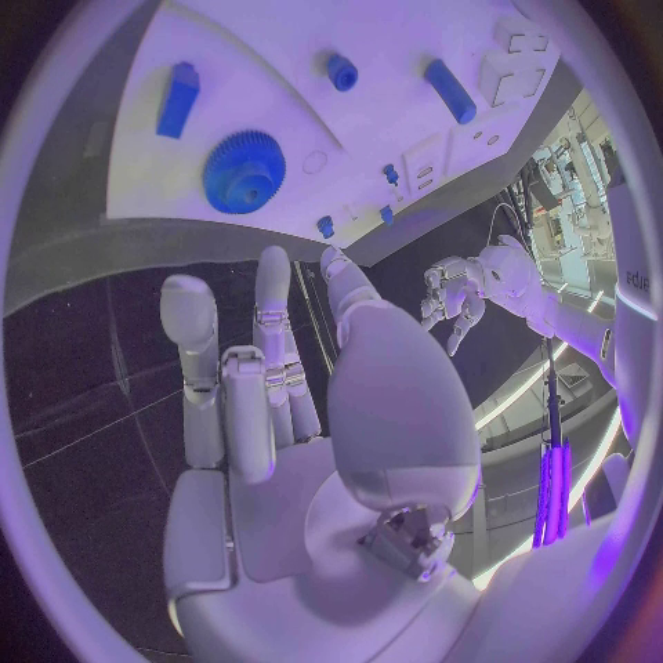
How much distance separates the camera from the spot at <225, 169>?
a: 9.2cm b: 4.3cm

a

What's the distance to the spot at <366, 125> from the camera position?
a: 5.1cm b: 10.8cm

b

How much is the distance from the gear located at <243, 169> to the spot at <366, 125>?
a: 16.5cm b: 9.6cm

b

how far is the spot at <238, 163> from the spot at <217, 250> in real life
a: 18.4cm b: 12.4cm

b

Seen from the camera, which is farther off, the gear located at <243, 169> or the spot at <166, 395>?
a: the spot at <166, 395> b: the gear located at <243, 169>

a

